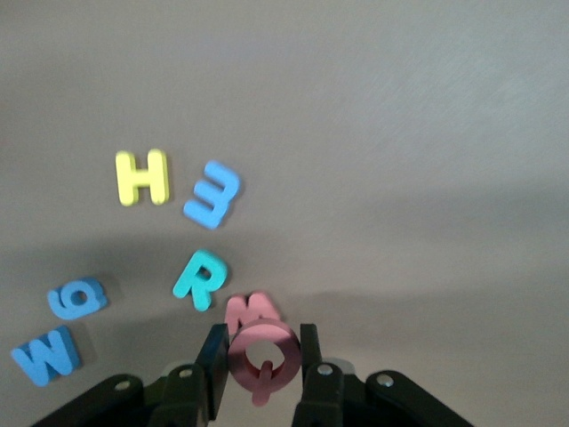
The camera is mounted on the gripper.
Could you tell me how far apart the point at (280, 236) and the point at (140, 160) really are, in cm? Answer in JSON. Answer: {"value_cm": 10.0}
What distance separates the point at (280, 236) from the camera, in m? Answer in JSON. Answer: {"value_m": 0.218}
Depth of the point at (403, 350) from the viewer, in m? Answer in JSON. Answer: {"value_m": 0.223}
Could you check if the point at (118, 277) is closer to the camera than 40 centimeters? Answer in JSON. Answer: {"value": true}
